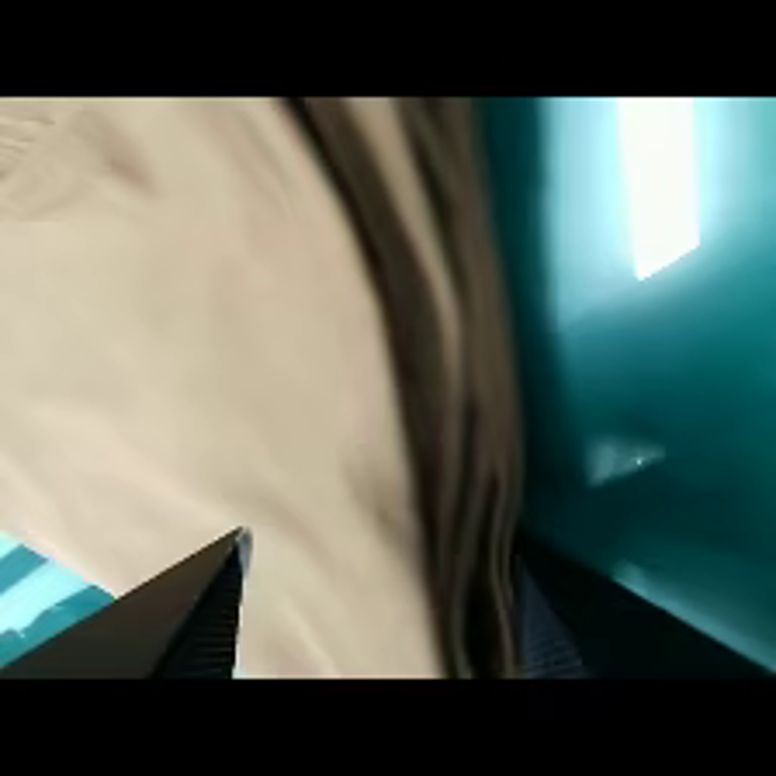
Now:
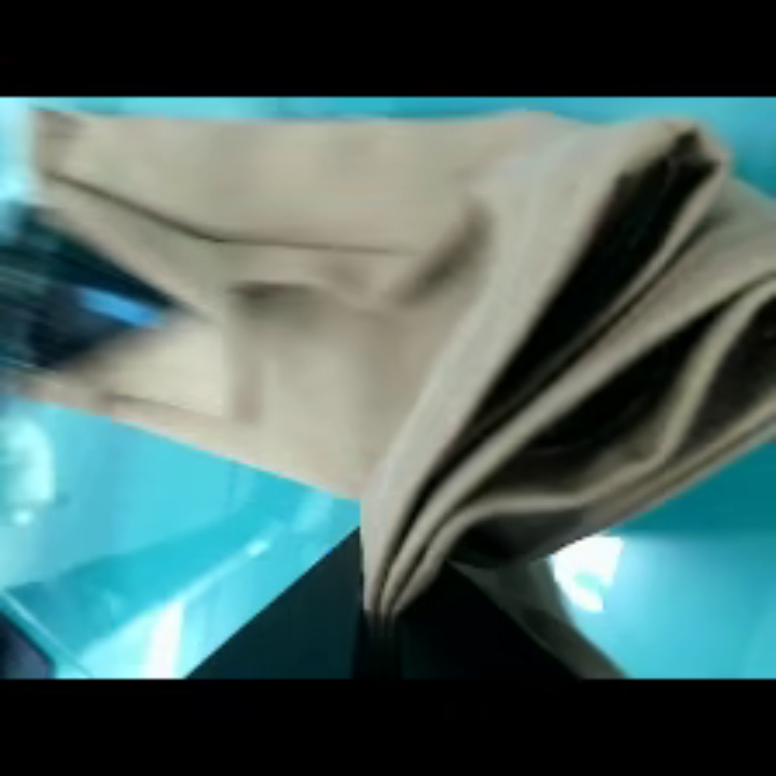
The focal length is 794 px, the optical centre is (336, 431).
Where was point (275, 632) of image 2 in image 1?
on the gripper
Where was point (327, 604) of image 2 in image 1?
on the gripper
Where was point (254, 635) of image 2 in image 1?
on the gripper
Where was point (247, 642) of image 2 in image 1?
on the gripper
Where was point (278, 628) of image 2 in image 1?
on the gripper
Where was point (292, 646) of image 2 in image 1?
on the gripper
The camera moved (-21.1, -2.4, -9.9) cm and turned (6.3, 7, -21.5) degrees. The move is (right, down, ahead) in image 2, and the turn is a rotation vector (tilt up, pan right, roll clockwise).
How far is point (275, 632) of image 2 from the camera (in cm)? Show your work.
Same point in image 1: it moves with the camera, so can't triangulate
Estimated depth ~ 12.0 cm
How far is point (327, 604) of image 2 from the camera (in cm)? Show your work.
Same point in image 1: it moves with the camera, so can't triangulate
Estimated depth ~ 12.9 cm
